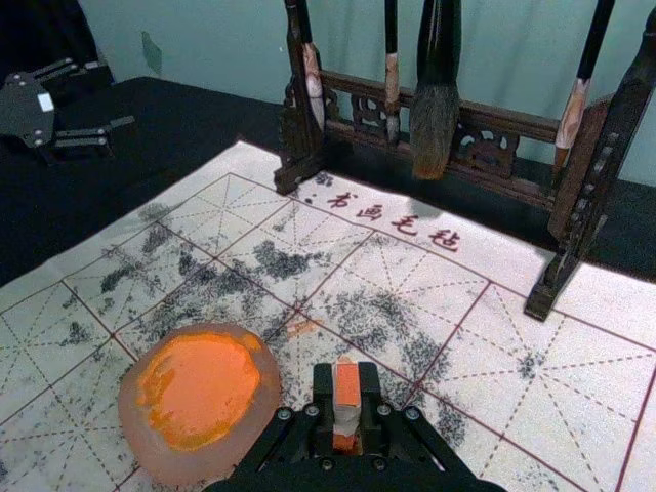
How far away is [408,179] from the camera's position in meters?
0.389

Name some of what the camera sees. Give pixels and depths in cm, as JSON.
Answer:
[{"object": "small orange-ended block", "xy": [347, 399], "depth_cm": 14.9}]

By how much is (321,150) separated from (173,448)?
0.965ft

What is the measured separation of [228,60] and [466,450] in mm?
587

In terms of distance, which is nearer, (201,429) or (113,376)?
(201,429)

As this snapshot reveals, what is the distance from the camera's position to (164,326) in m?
0.301

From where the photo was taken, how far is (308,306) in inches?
11.61

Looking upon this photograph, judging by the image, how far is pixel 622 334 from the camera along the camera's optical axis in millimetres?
241

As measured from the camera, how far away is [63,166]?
1.715ft

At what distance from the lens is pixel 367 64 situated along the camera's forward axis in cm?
44.7

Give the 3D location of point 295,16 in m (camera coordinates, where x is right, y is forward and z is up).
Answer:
(-0.024, 0.320, 0.183)

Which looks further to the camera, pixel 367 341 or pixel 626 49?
pixel 626 49

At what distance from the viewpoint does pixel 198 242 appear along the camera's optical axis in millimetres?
369

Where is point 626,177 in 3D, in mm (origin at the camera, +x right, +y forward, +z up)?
(259, 344, 59)

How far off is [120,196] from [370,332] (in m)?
0.335

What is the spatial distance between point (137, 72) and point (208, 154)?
0.438 meters

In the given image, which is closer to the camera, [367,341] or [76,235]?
[367,341]

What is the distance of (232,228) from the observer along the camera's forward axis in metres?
0.377
